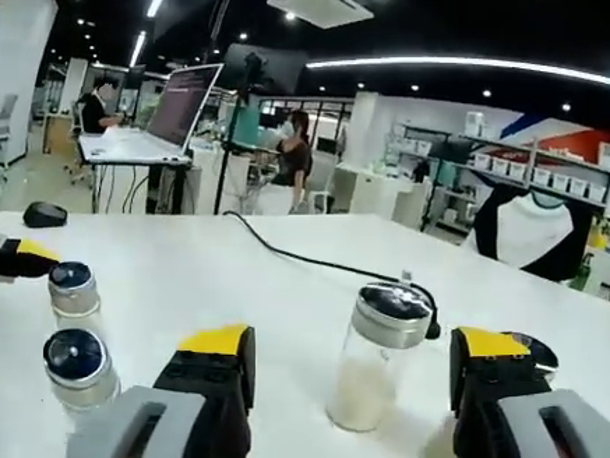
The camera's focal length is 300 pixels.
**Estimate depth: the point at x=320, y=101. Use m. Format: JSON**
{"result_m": 5.365}

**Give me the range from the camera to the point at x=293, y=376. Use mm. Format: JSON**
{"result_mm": 259}

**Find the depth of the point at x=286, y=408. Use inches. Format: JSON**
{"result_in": 8.6}

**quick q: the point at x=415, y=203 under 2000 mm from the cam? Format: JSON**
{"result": false}

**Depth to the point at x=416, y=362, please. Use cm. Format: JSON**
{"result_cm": 29.9}

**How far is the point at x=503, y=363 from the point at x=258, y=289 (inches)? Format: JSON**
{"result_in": 14.4}

